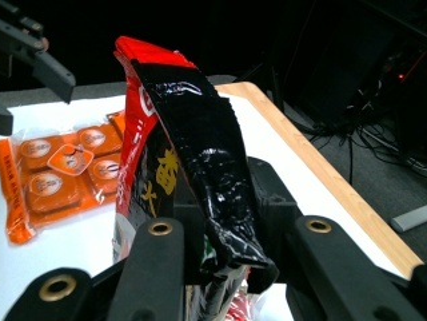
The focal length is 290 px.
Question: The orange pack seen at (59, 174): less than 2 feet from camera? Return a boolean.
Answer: true

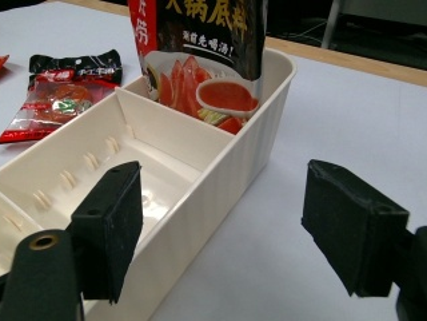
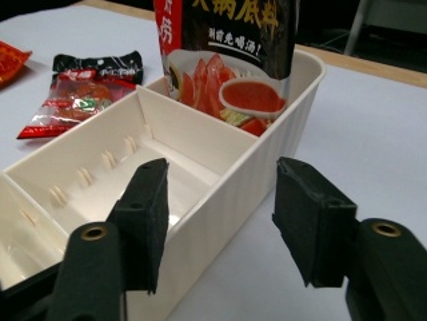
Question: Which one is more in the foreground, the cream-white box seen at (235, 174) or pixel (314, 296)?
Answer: the cream-white box seen at (235, 174)

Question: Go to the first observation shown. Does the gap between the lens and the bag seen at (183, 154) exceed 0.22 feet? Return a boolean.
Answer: true

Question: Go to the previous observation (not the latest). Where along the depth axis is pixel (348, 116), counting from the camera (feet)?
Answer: 1 foot

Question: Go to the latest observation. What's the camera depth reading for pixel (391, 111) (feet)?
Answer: 1 foot

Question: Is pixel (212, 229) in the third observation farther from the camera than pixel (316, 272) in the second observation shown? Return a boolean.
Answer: false

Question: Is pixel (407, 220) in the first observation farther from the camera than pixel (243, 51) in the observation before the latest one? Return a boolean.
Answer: true

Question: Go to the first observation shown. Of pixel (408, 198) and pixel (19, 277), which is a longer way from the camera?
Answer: pixel (408, 198)

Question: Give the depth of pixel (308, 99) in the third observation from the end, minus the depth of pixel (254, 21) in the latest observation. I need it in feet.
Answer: 5 feet

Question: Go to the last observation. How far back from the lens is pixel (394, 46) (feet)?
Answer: 6 feet

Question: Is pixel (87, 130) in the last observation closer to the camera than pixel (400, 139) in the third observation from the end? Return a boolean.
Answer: true

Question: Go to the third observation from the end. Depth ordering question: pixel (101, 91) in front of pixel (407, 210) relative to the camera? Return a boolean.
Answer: true

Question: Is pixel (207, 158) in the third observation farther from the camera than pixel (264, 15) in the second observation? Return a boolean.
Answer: true

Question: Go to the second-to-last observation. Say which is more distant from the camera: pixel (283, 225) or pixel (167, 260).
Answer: pixel (283, 225)

